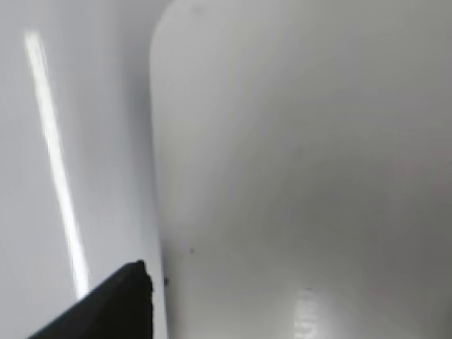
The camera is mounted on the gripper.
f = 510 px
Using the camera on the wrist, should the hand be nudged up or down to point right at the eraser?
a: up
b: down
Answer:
a
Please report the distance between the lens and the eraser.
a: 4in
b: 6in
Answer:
a
